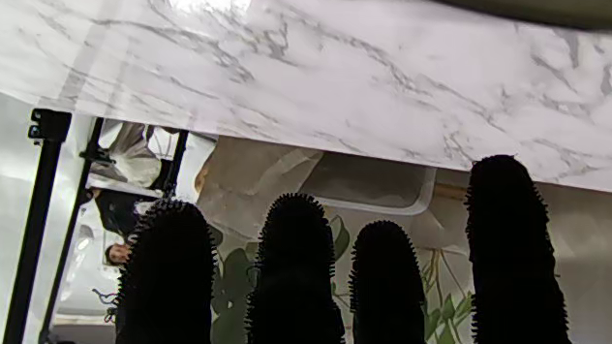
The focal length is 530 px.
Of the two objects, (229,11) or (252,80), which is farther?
(252,80)

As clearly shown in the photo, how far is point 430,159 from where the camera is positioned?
0.417m

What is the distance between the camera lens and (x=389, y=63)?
0.771ft

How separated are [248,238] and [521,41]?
543mm

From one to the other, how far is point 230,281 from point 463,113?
46.4 centimetres

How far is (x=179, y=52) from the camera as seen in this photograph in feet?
0.958

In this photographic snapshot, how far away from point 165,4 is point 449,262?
481 millimetres

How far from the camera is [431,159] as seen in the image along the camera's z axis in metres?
0.416

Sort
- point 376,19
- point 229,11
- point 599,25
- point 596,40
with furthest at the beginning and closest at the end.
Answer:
point 229,11 → point 376,19 → point 596,40 → point 599,25

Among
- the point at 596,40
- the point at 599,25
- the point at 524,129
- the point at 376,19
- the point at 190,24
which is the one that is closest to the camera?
the point at 599,25

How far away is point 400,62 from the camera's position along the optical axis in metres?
0.230

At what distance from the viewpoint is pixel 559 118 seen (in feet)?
0.826

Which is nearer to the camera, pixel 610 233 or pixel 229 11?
pixel 229 11

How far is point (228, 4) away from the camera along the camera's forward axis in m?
0.212

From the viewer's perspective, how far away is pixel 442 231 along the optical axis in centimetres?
62.7

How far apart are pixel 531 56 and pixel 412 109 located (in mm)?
108

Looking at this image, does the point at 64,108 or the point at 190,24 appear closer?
the point at 190,24

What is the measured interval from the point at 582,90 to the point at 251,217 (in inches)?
20.67

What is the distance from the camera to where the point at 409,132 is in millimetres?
348

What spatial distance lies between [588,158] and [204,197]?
1.699 ft

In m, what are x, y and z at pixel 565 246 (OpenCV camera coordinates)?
(0.306, 0.090, 0.590)

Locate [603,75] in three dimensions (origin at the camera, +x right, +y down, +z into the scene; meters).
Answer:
(0.117, -0.038, 0.190)

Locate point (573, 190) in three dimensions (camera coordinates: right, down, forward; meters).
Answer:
(0.327, 0.024, 0.604)
